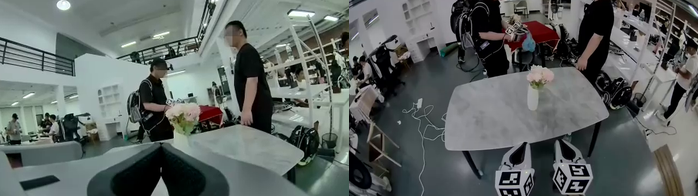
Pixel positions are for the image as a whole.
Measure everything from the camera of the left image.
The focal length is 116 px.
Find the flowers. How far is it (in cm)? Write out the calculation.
Pixel: (184, 116)
Opposite edges: (168, 119), (198, 119)
Span in the image = 198 - 168 = 30 px
Real span ≈ 12.9 cm
Distance = focal length × real span / span in the image = 116 × 12.9 / 30 = 49.9 cm
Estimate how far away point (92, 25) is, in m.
5.80
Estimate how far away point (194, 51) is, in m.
5.48
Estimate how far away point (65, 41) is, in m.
4.94
